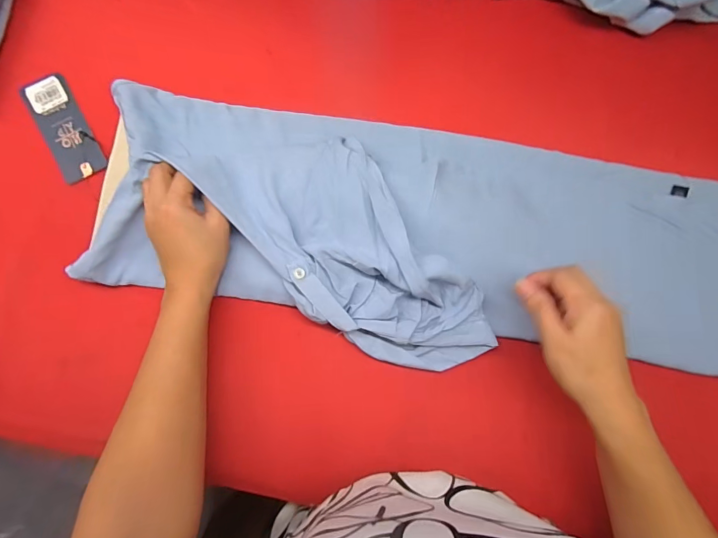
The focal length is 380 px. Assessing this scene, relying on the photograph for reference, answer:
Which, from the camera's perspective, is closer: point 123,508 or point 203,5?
point 123,508

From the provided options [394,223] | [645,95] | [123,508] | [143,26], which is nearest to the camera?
[123,508]

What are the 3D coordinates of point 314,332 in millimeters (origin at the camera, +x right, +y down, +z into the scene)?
(-46, 66, 400)

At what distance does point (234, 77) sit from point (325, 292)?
1.032 ft

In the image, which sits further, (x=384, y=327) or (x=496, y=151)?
(x=496, y=151)

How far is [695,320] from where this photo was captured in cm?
38.4

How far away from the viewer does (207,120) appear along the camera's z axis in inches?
16.24

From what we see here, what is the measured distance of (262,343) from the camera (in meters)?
0.393

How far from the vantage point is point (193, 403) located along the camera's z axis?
0.327 meters

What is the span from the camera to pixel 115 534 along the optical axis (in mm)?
265

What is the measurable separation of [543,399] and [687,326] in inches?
6.70

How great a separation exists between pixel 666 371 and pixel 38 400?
648 millimetres

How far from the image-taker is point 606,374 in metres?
0.277

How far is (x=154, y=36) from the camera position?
0.448m

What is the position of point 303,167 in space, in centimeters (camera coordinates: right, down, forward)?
(-5.3, -9.9, 37.4)

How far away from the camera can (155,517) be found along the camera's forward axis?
0.897ft

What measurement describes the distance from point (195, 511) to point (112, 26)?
50.3 cm

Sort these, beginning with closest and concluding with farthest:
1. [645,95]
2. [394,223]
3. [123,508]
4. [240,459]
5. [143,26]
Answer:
1. [123,508]
2. [394,223]
3. [240,459]
4. [143,26]
5. [645,95]

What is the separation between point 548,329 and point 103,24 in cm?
56.0

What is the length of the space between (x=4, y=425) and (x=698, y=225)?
75.3 centimetres

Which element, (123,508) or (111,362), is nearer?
(123,508)

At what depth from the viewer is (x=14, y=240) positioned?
0.406 m

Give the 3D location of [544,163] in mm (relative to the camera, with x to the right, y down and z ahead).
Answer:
(203, -115, 407)
